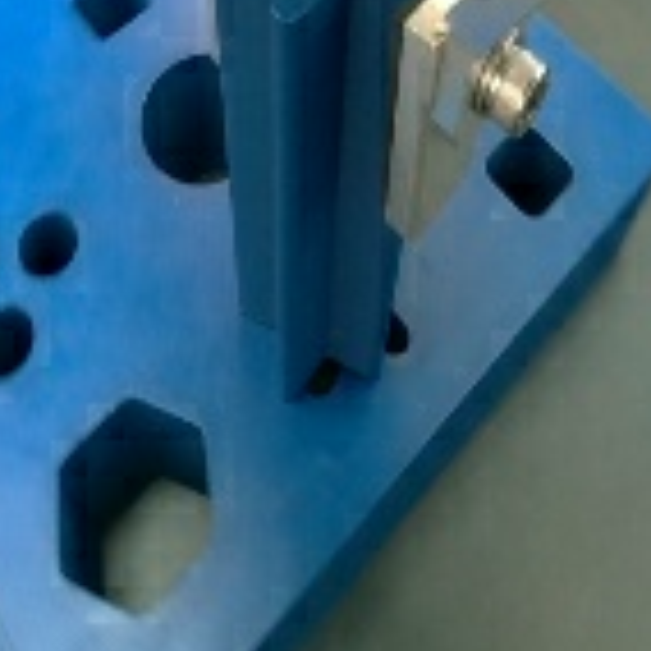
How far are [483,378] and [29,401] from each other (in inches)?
5.01

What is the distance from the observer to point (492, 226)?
0.222m

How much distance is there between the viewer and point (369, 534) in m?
0.203

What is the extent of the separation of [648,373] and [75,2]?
0.757 ft

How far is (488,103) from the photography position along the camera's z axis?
0.356ft

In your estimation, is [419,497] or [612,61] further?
[612,61]

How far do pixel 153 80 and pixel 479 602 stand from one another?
0.167m

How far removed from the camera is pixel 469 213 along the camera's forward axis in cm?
22.3

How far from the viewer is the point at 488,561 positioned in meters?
0.235

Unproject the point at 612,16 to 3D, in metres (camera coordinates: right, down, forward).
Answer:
(0.130, -0.106, 0.323)

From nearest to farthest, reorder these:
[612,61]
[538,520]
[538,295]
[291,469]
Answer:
[291,469], [538,295], [538,520], [612,61]

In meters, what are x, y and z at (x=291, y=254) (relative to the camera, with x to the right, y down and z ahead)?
(-0.007, -0.011, 0.144)

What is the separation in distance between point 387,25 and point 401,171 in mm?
19

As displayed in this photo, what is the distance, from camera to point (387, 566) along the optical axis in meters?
0.233

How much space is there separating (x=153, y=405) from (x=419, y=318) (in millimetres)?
78

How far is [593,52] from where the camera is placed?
1.032 ft

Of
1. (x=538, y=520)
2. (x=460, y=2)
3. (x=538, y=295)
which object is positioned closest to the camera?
(x=460, y=2)

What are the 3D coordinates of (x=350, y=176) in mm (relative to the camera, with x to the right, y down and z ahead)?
(5, -22, 139)

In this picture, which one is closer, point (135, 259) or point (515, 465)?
point (135, 259)

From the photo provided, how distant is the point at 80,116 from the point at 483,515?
166 millimetres

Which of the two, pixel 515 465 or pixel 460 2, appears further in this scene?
pixel 515 465

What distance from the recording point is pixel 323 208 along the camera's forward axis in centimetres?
14.3

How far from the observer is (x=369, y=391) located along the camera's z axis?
201 millimetres
